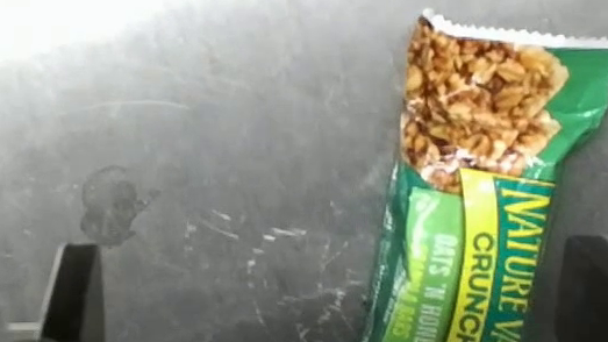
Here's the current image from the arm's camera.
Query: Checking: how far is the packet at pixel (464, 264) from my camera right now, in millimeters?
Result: around 223 millimeters
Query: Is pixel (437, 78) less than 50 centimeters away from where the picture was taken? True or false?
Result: true
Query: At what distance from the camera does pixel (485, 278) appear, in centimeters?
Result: around 22.4 centimeters
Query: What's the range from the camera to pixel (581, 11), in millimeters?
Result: around 240 millimeters
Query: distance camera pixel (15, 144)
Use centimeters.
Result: around 24.9 centimeters
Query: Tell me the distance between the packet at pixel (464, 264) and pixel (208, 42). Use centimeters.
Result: around 9.3 centimeters
